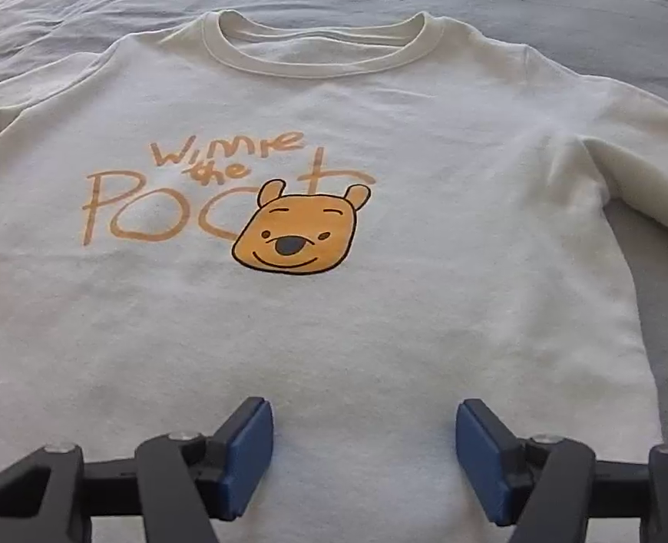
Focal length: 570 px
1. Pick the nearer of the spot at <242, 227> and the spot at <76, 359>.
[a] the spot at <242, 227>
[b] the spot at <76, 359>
[b]
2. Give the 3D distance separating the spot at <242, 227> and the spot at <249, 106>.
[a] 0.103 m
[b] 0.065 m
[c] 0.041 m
[a]
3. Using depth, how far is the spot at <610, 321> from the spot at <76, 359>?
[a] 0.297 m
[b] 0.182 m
[b]
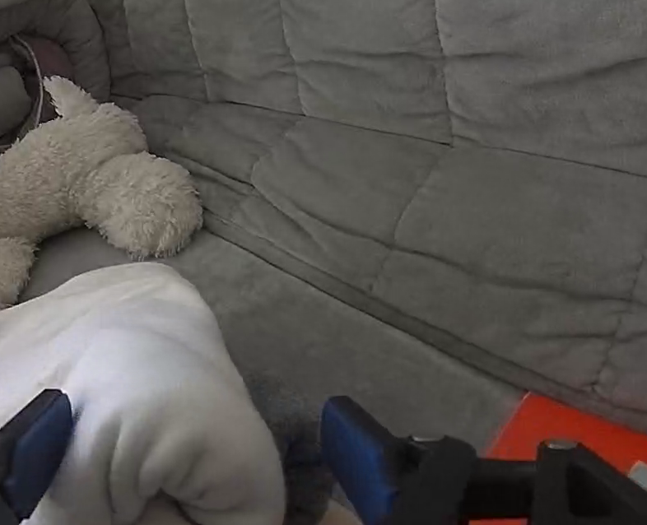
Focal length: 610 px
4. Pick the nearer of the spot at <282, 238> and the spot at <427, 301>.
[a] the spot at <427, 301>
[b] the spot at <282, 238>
[a]
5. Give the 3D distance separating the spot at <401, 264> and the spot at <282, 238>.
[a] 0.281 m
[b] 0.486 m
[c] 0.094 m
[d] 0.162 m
[c]
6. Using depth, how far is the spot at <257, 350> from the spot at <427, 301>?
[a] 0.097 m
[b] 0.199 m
[a]
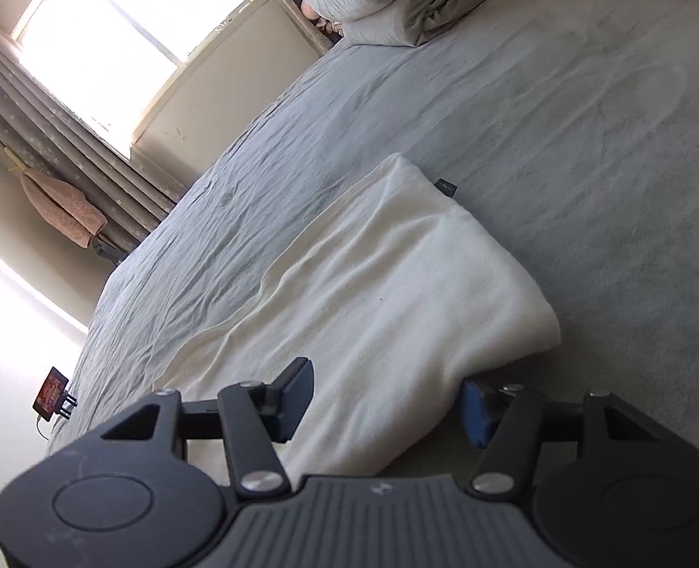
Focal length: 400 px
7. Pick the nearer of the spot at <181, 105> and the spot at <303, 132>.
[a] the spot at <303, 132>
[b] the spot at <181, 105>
[a]
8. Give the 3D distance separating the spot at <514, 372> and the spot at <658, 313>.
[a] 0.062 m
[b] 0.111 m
[a]
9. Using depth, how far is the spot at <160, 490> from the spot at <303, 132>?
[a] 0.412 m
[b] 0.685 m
[b]
